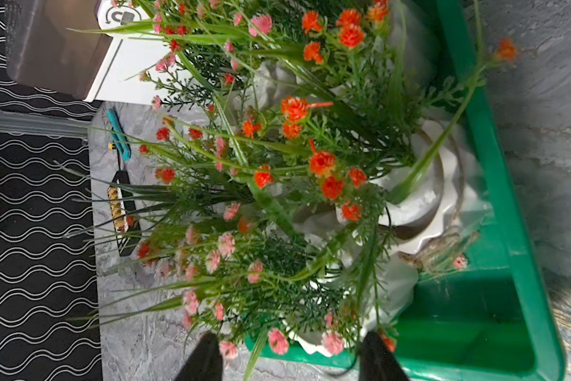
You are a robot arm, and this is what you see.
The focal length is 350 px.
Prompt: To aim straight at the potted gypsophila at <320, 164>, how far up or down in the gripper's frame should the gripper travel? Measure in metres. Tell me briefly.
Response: 0.023 metres up in the wrist view.

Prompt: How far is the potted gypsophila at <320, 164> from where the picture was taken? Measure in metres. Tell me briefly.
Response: Roughly 0.140 metres.

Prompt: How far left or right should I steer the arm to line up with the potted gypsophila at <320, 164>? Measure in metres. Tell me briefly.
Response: For the potted gypsophila at <320, 164>: 0.010 metres to the right.

